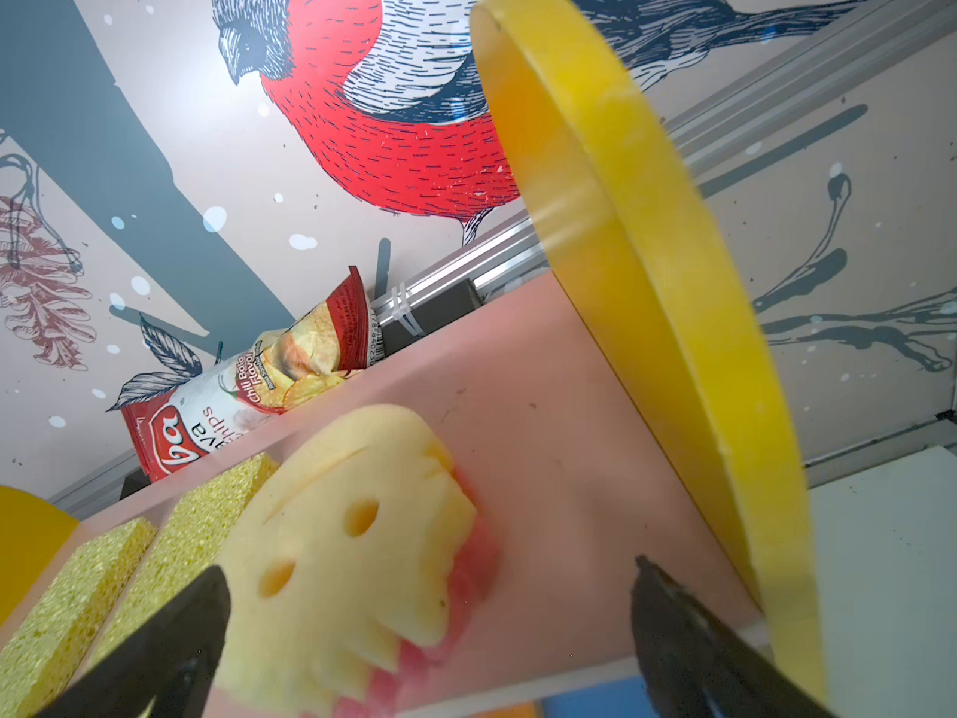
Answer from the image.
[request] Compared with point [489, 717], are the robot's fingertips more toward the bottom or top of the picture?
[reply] top
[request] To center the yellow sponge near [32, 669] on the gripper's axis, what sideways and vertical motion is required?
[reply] 8.6 inches left; 6.2 inches down
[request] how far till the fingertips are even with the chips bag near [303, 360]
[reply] 7.8 inches
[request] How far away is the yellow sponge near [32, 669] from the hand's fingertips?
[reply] 10.9 inches
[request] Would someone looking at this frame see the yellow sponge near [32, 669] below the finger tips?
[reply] yes
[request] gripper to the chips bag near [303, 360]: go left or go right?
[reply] left
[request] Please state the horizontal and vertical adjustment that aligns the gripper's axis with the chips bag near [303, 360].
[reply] 3.5 inches left; 1.9 inches down
